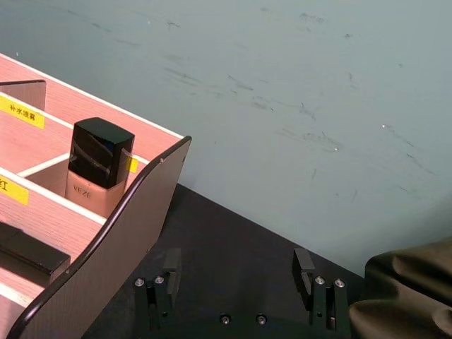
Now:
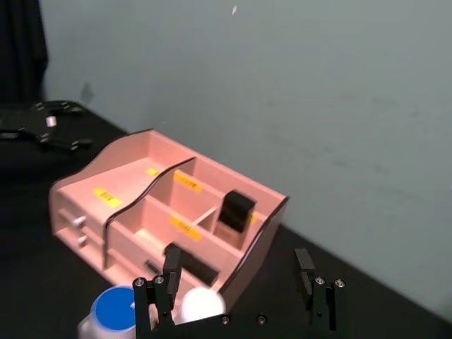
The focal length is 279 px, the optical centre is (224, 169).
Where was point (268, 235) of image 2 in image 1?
[156, 191]
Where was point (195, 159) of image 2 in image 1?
[41, 83]
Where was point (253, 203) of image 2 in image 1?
[127, 136]
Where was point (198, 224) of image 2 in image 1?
[30, 178]
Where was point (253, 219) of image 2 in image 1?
[130, 168]
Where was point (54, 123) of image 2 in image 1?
out of view
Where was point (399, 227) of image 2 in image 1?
[319, 180]
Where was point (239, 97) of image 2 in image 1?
[124, 12]
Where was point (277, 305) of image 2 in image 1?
[175, 292]
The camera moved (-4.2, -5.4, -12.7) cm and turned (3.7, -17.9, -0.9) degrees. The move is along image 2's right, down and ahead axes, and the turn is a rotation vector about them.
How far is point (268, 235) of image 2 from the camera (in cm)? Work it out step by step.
Same point in image 1: (156, 191)
Lens distortion: small
With the camera's turn undone = (156, 191) rotated by (-3.7, 17.9, 0.9) degrees = (244, 208)
Parallax in y = 208 - 235 = -27 px
Pixels from centre = 208 - 169 = 39 px
Depth = (focal length × move down - pixels from centre × move ahead) / parallax = (279 × (-5.4) - 39 × (-12.7)) / (-27) = (-1506.6 - (-495.3)) / (-27) = -1011.3 / (-27) = 37.5 cm
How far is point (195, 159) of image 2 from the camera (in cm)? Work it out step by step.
Same point in image 1: (41, 83)
Lens distortion: small
With the camera's turn undone = (41, 83) rotated by (-3.7, 17.9, 0.9) degrees = (150, 111)
Parallax in y = 111 - 159 = -48 px
Pixels from centre = 111 - 169 = -58 px
Depth = (focal length × move down - pixels from centre × move ahead) / parallax = (279 × (-5.4) - (-58) × (-12.7)) / (-48) = (-1506.6 - 736.6) / (-48) = -2243.2 / (-48) = 46.7 cm
